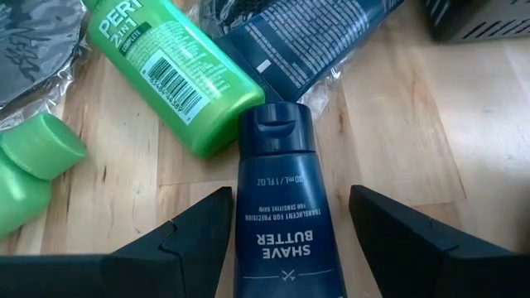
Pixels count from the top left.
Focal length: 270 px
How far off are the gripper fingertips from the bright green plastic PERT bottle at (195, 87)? 0.058 m
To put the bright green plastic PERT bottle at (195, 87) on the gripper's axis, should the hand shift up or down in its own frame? up
